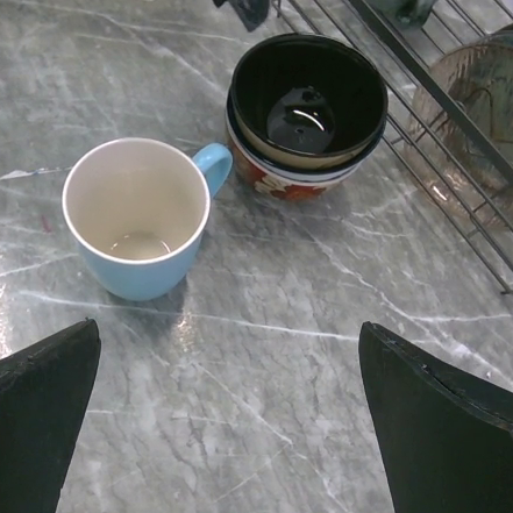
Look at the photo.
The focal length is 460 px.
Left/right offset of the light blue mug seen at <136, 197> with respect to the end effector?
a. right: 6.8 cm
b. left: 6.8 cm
b. left: 6.8 cm
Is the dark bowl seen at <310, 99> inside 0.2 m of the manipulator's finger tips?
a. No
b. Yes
a. No
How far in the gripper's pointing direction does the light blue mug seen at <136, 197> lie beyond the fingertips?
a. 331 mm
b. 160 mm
b. 160 mm
